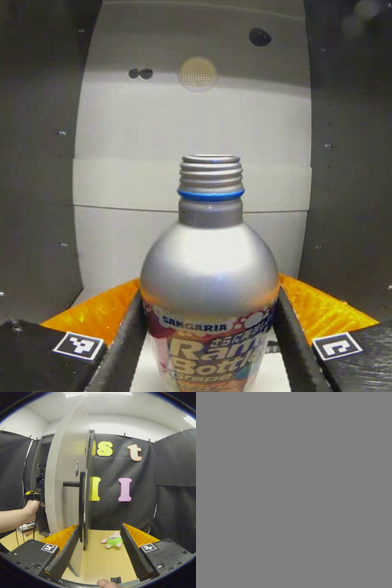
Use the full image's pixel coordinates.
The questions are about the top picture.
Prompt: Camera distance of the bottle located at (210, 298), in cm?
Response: about 9.3 centimeters

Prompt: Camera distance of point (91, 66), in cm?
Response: about 31.6 centimeters

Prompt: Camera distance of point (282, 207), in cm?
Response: about 36.0 centimeters

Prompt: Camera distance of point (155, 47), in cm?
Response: about 31.9 centimeters

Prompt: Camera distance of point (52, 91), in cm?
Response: about 24.8 centimeters

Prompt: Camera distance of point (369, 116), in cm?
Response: about 22.6 centimeters

